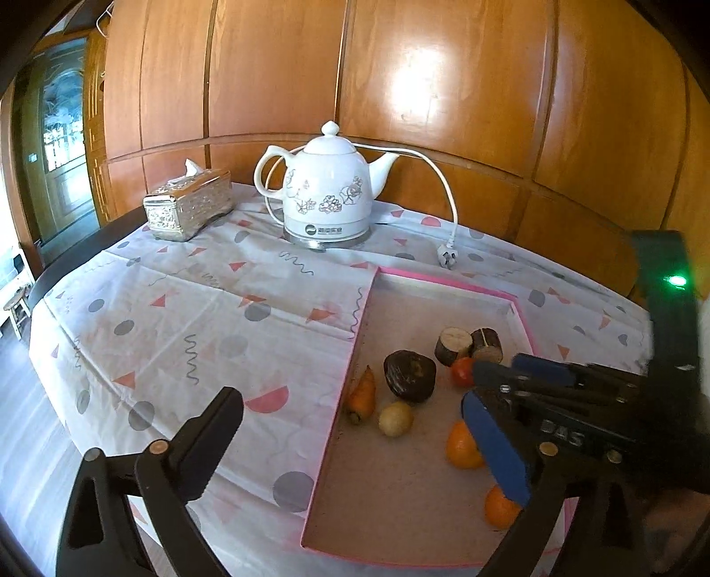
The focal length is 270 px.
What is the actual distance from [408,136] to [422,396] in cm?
44.9

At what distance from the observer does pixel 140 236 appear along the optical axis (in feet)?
1.441

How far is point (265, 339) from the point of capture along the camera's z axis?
0.855 feet

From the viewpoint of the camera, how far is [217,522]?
122mm

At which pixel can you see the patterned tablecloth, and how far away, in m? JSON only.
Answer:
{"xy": [178, 320], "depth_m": 0.269}

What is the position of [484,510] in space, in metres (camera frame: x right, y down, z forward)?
(0.095, 0.145, 0.138)

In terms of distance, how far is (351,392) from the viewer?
212 millimetres

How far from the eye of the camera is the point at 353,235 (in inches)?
16.71

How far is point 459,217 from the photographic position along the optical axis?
19.01 inches

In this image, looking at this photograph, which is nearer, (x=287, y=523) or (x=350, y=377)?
(x=287, y=523)

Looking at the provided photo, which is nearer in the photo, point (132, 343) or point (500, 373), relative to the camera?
point (500, 373)

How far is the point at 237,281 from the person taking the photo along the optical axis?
333 mm

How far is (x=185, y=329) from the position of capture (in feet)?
0.853

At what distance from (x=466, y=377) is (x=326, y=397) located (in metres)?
0.120

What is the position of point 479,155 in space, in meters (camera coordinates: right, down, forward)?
(0.232, -0.278, 0.399)

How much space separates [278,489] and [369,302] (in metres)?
0.199

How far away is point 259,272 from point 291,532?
30.6 cm

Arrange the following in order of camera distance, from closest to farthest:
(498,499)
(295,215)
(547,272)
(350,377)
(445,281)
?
(498,499) → (350,377) → (445,281) → (295,215) → (547,272)
